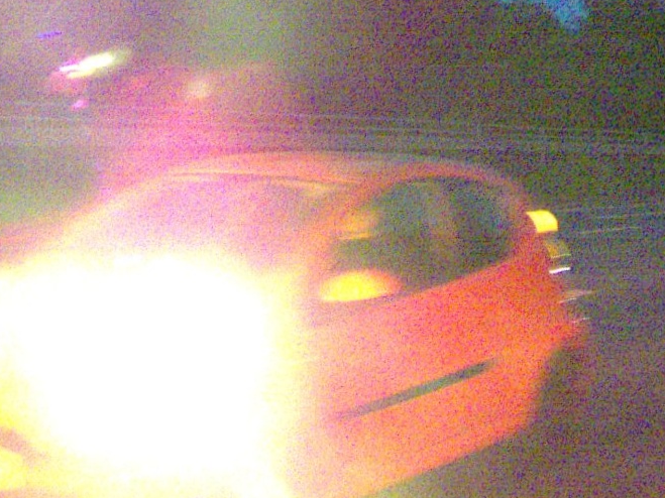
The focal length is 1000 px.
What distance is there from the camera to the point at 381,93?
101ft

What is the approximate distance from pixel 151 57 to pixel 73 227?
19.7 metres

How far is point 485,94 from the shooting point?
3610 cm

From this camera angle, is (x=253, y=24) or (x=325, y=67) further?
(x=325, y=67)

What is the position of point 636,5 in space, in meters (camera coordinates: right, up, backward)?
(14.32, 11.54, -52.73)

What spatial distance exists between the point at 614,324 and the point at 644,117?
39668mm

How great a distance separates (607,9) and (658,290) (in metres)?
39.1

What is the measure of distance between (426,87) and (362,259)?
28.9 m

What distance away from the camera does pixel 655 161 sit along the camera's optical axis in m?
39.6

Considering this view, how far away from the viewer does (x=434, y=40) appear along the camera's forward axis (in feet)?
107

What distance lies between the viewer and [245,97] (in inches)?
1037

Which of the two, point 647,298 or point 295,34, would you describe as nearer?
point 647,298

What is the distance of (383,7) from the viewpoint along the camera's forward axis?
28257 millimetres

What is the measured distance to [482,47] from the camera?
34.9m

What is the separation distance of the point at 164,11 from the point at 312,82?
607 cm

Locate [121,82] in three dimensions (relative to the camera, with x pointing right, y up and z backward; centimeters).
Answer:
(-492, 377, -2324)

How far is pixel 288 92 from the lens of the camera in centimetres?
2781

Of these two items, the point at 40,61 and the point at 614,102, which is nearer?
the point at 40,61

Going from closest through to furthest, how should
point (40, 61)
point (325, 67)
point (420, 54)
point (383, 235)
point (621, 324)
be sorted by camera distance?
point (383, 235)
point (621, 324)
point (40, 61)
point (325, 67)
point (420, 54)

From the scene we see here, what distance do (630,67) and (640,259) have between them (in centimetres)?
3217

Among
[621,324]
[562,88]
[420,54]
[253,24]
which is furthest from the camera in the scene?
[562,88]

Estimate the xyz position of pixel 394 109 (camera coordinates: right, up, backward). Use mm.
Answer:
(1774, 4120, -31682)

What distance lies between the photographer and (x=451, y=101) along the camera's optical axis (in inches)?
1425
